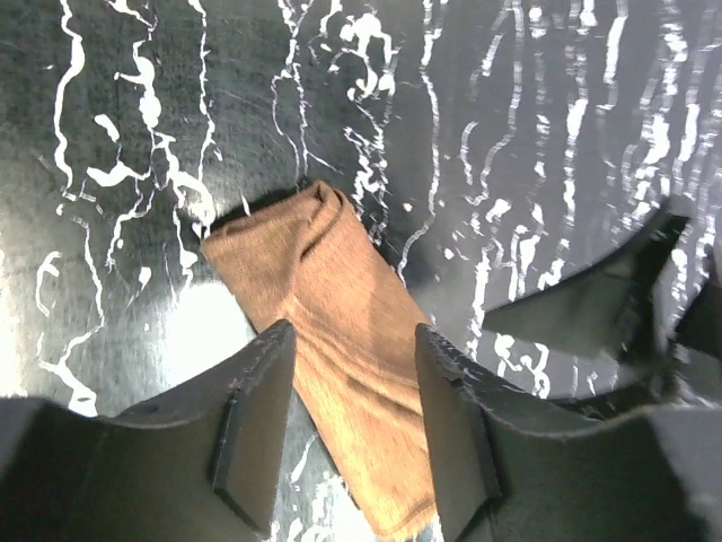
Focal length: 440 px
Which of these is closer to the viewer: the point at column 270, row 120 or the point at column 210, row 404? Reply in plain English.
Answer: The point at column 210, row 404 is nearer the lens.
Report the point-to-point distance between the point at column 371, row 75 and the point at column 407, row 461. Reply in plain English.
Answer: Roughly 24.0 cm in a straight line.
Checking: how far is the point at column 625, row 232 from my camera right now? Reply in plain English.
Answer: Close to 40.5 cm.
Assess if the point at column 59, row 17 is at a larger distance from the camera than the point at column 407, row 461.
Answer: nope
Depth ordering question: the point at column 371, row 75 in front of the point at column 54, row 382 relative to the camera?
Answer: nope
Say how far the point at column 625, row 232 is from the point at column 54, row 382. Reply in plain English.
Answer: Best guess: 44.6 cm.
